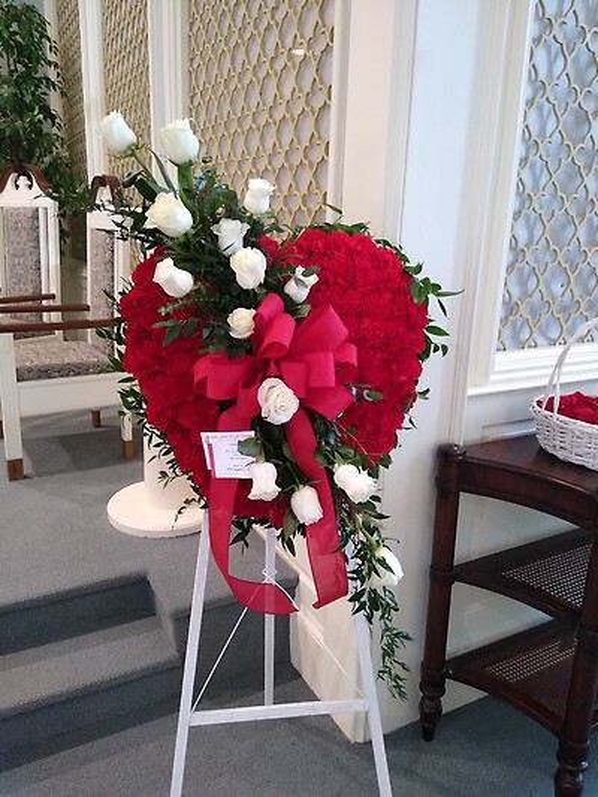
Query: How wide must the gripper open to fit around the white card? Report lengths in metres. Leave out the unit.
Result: 0.10
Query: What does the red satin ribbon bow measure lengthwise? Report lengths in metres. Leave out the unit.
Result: 0.52
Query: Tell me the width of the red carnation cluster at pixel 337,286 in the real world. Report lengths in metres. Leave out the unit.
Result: 0.52
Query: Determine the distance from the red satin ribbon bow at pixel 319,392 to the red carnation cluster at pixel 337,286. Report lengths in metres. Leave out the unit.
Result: 0.21
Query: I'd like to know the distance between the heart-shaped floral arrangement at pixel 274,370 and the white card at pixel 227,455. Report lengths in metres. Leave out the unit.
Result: 0.16
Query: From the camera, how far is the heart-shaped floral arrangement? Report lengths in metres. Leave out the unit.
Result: 1.72
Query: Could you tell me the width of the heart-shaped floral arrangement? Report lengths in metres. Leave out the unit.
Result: 0.56
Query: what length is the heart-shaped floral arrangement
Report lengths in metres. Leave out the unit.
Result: 1.05
